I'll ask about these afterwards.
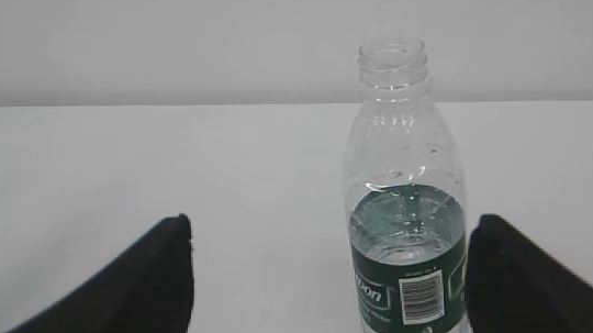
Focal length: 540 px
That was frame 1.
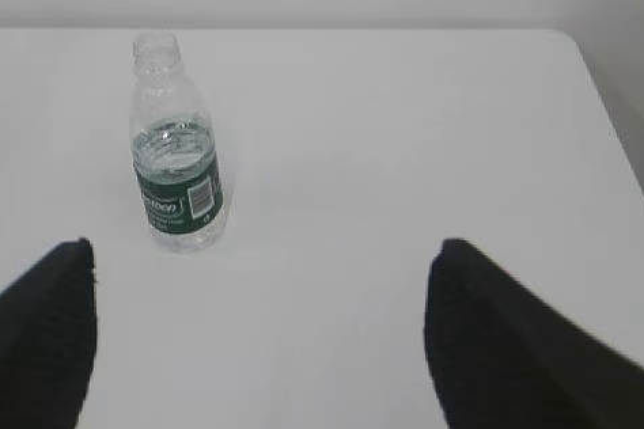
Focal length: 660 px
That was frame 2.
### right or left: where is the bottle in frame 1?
Right.

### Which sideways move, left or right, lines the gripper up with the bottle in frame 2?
Left.

